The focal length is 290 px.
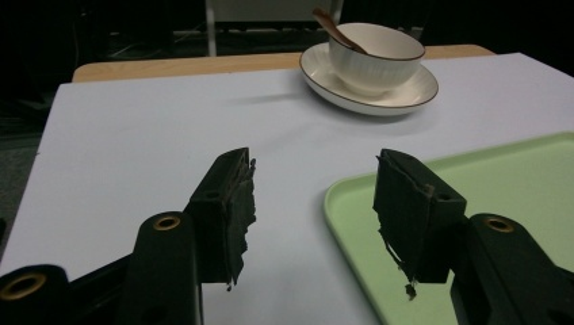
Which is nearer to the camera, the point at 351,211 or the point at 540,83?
the point at 351,211

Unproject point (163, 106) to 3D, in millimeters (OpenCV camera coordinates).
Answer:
(-141, -64, 334)

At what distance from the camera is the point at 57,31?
1.13 m

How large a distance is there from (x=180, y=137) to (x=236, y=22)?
163.7 centimetres

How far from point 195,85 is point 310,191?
0.703 feet

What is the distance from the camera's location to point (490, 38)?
1.25 meters

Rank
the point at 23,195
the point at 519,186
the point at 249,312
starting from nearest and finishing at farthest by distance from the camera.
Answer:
the point at 249,312, the point at 23,195, the point at 519,186

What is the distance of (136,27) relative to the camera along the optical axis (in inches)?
68.00

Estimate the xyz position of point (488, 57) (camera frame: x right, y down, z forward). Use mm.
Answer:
(391, -205, 567)

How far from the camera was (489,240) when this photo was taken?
6.4 centimetres

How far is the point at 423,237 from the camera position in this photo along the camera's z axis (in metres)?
0.08

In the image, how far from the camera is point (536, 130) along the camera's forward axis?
0.38 metres

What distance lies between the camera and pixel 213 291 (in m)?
0.19

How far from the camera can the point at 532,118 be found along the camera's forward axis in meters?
0.41

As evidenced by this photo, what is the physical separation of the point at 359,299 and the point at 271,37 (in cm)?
225.2

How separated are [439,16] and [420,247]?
5.558ft

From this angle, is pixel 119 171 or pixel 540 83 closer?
pixel 119 171

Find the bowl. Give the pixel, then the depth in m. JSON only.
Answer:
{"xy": [375, 57], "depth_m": 0.315}
